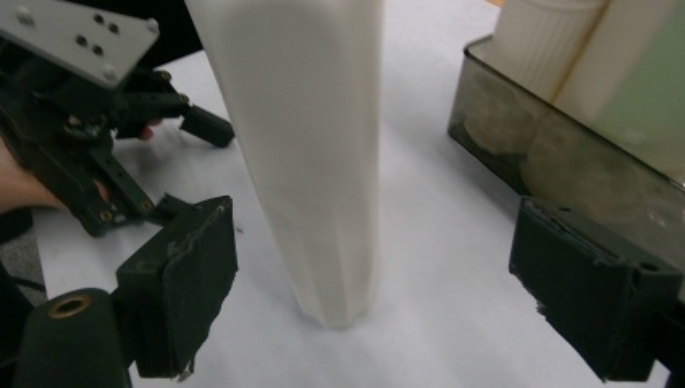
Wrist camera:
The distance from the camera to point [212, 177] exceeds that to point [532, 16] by 9cm.
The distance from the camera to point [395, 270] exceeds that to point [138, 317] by 16cm.
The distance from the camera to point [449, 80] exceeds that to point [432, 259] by 11cm.
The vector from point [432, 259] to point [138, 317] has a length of 19cm.
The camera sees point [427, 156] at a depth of 28cm.
